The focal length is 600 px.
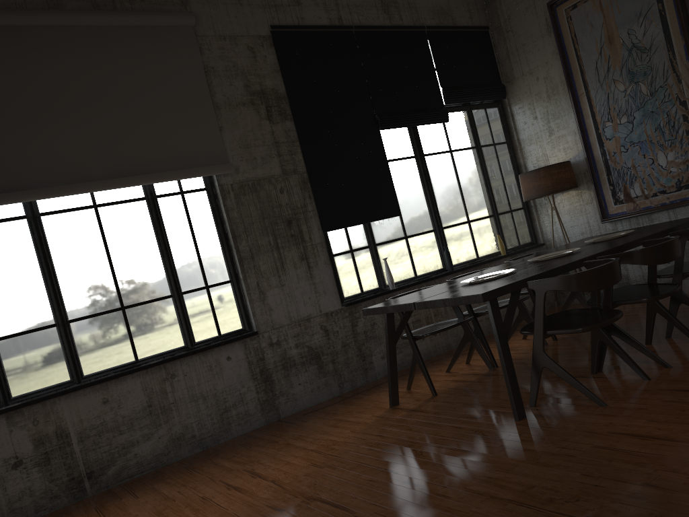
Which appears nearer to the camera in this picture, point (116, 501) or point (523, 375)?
point (116, 501)

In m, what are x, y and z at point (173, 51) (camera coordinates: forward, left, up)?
(6.30, 1.81, 2.39)

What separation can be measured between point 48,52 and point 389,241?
431 cm

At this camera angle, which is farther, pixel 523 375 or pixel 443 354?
pixel 443 354

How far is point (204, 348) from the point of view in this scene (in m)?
6.11

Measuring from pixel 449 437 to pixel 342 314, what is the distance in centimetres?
282

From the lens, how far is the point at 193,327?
6231 millimetres

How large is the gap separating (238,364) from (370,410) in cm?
150

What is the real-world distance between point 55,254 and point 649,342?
567 centimetres

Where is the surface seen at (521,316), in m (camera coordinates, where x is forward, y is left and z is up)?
(6.90, -2.04, -0.44)

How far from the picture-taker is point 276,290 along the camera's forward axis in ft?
21.9

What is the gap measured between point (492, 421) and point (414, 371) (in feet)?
5.12

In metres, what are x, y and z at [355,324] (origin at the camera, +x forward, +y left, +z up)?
(7.18, -0.13, -0.56)

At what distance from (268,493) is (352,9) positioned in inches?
241

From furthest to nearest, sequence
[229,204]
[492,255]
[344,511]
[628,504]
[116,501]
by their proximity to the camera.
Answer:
[492,255] → [229,204] → [116,501] → [344,511] → [628,504]

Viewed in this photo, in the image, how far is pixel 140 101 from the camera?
19.9 feet

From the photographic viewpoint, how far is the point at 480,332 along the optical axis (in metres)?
6.41

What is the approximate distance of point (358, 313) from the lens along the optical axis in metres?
7.22

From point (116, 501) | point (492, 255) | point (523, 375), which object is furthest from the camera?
point (492, 255)

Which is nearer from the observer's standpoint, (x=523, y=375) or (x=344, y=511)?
(x=344, y=511)

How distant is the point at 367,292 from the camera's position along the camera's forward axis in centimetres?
743

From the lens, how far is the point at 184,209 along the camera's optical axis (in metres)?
6.33

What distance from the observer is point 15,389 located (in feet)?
17.4
